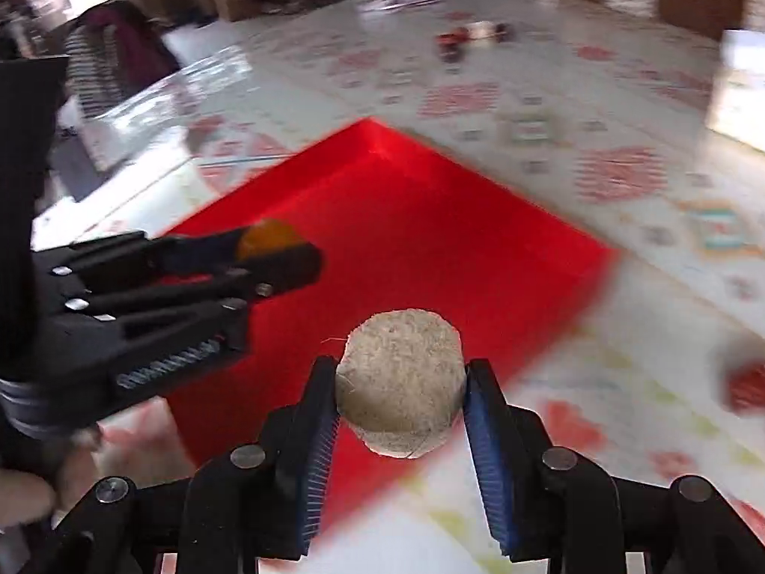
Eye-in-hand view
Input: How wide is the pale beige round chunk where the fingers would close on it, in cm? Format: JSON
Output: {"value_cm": 3.1}
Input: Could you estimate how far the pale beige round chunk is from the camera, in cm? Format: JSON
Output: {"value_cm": 10.2}
